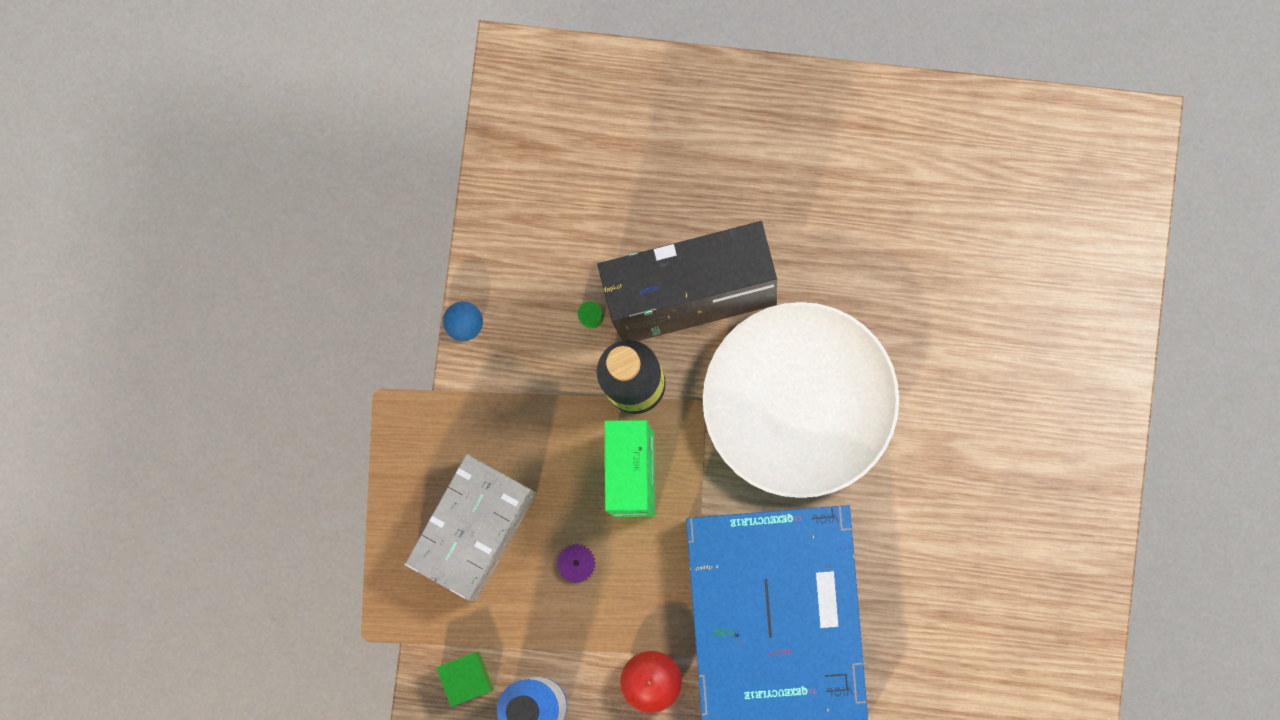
From the camera's point of view, is the ball at (462,321) more than 6 m away?
=> no
I'm trying to tell which is farther from the camera, the point at (309,403) or the gear at (569,560).
=> the point at (309,403)
From the camera's point of view, is the point at (11,716) or the box at (470,528) farther away?
=> the point at (11,716)
Looking at this photo, what's the depth of the cap at (590,315)? No need to be exact.
=> 2.7 m
How much distance lies between the point at (168,306) and the gear at (569,560), point to point? No need to be exact.
=> 1.2 m
Need depth of the point at (168,306) from the camera. No need to be exact.
=> 3.7 m
Is the separation between the point at (806,563) and the camera under 5 m?
=> yes
